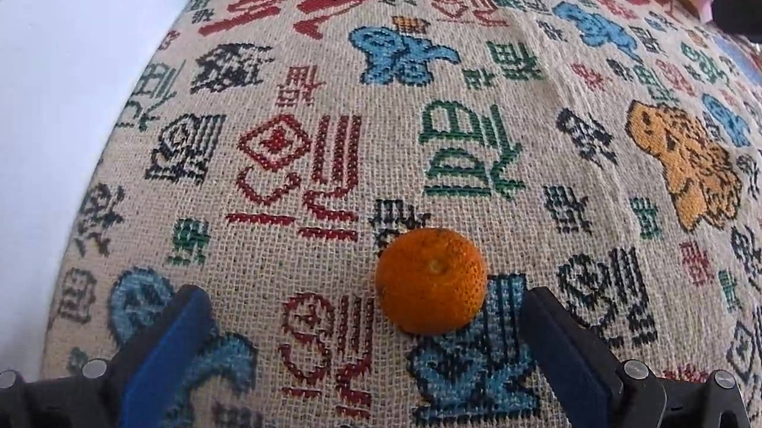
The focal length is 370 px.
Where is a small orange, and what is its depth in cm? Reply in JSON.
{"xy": [432, 273], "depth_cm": 9.3}
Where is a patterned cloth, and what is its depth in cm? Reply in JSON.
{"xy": [619, 154], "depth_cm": 14.7}
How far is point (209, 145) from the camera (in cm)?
14.8
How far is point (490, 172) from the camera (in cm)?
14.0
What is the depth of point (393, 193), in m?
0.134
